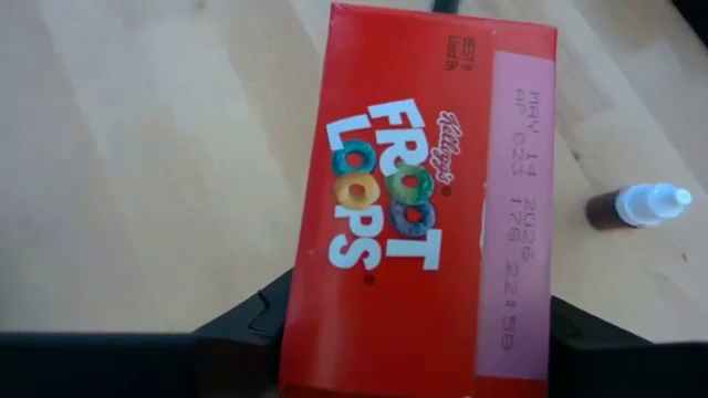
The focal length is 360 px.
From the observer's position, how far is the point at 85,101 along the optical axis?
21.3 centimetres

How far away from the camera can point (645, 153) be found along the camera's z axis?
184 millimetres

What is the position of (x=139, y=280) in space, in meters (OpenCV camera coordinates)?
(-0.118, 0.042, 0.193)

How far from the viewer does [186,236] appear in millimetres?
195

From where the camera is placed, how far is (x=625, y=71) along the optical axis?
0.191 meters

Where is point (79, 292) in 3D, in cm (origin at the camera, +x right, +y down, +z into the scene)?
(-15.3, 5.0, 19.5)

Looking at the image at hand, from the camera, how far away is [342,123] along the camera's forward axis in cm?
6.1

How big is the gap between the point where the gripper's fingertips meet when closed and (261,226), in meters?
0.104

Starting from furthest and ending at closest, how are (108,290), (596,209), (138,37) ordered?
1. (138,37)
2. (108,290)
3. (596,209)

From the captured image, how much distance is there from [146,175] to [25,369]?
190 millimetres

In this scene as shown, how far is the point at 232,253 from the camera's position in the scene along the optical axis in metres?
0.192

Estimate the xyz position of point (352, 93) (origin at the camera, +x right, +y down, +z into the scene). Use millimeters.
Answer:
(-1, -19, 62)

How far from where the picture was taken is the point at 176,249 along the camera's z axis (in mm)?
194

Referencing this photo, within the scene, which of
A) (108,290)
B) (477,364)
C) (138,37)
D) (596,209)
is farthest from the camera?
(138,37)

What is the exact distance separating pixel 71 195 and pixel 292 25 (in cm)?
16.1

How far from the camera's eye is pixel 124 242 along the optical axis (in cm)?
19.7

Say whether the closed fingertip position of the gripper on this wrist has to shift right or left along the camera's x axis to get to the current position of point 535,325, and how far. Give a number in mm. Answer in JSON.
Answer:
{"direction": "right", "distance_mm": 18}

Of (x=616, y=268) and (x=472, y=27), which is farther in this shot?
(x=616, y=268)

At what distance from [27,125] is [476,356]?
27.8cm

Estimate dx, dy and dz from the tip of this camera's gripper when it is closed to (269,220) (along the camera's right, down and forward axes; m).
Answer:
(-0.057, -0.009, 0.083)

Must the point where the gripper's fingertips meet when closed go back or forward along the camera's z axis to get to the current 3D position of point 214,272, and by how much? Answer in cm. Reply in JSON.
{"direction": "forward", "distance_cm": 8.1}

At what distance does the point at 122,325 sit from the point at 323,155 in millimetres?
192

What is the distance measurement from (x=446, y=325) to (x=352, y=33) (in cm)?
5.3

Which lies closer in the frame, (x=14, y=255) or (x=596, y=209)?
(x=596, y=209)

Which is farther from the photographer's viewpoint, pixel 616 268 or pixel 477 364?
pixel 616 268

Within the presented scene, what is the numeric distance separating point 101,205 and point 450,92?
215mm

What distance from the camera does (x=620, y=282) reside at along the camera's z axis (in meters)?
0.175
